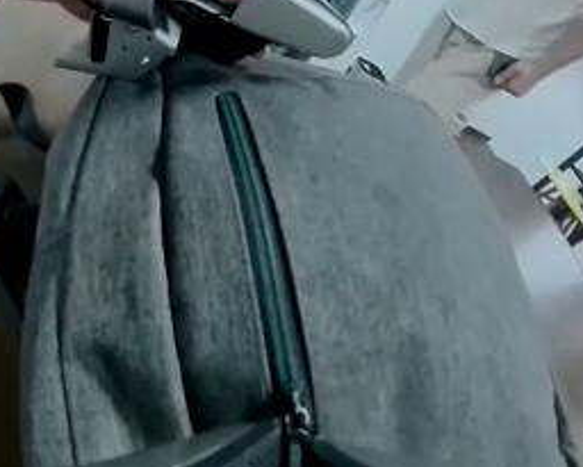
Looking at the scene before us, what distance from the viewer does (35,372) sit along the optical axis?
0.111m

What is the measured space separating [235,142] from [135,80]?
0.356 feet

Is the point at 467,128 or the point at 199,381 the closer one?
the point at 199,381

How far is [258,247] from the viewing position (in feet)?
0.450

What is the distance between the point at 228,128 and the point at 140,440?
14.3 cm

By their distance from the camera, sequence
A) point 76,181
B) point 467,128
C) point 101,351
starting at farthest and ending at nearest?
point 467,128
point 76,181
point 101,351

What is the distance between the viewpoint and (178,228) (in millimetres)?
136

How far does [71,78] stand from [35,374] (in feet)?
0.992

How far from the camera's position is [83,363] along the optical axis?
11.4 cm

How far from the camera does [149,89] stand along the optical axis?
0.643 feet

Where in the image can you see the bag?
[390,274]

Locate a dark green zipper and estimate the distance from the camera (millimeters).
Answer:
[256,249], 136 millimeters

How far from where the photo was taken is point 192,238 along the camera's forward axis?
134 millimetres

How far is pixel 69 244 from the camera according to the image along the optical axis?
12.8cm

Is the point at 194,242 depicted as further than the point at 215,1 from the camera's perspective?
No

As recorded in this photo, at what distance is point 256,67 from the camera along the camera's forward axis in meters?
0.254

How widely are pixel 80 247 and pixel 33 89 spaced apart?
256 mm

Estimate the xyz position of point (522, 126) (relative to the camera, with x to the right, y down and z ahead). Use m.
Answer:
(2.724, -1.308, 3.538)

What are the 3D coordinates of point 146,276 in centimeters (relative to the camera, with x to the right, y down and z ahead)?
(-5.5, 1.6, 12.4)
